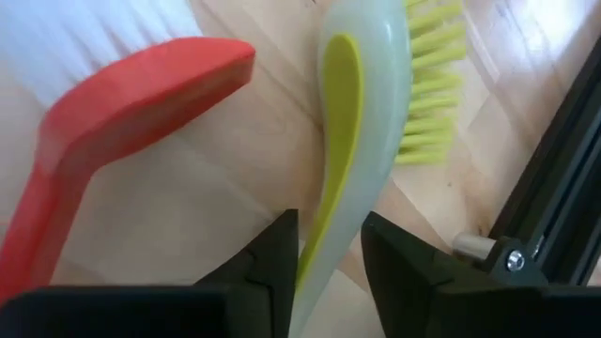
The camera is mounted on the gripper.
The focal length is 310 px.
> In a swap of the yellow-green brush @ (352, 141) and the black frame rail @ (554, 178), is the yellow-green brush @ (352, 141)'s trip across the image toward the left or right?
right
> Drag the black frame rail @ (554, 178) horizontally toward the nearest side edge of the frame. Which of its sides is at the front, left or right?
right
